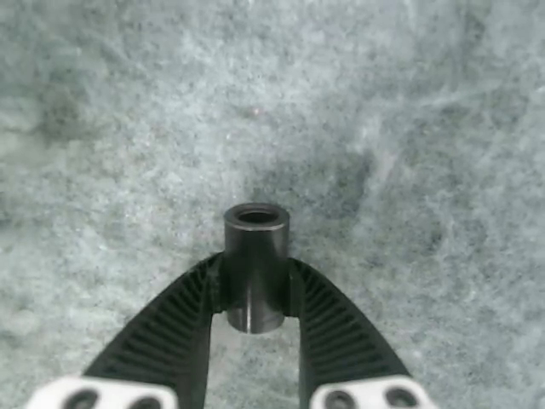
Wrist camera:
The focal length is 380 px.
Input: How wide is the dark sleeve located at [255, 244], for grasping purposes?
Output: 0.7 inches
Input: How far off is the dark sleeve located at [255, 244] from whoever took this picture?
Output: 4.2 inches
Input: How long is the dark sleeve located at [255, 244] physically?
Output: 1.6 inches
